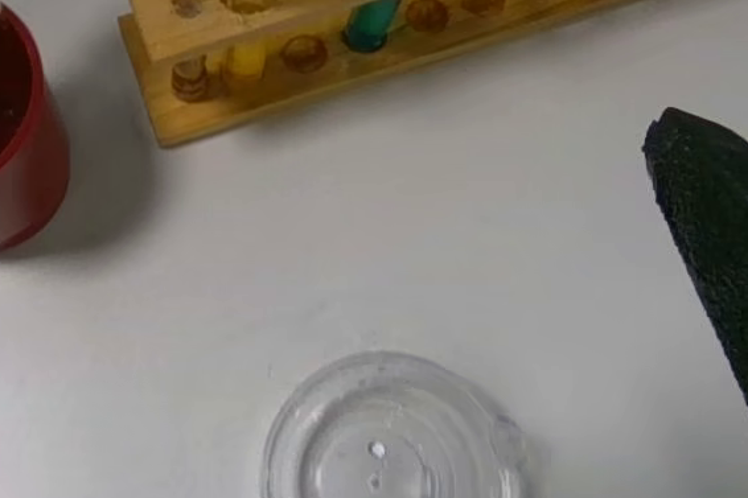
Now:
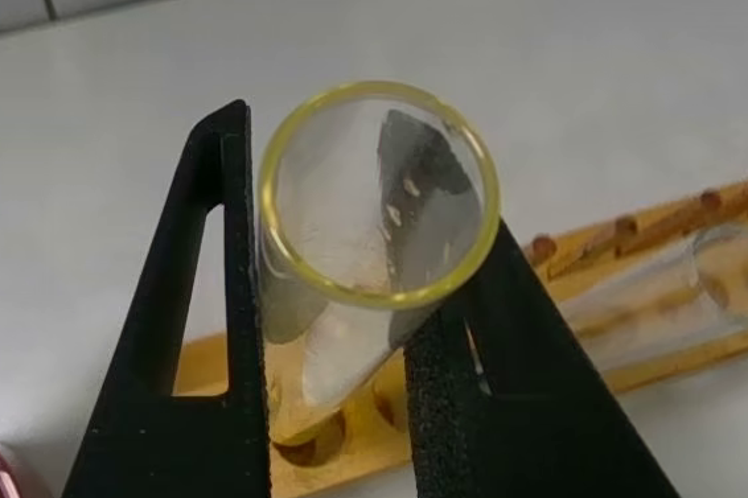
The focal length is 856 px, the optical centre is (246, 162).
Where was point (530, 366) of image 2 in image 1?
on the gripper
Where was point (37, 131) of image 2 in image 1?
out of view
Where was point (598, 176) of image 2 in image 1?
out of view
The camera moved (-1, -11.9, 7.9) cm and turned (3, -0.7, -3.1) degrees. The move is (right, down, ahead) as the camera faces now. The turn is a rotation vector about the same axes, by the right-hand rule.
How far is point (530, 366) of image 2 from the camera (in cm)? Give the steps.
Match in image 1: it moves with the camera, so can't triangulate
Depth ≈ 8.4 cm
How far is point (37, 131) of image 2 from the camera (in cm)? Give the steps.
Match in image 1: out of view, so can't triangulate
Depth ≈ 36.1 cm
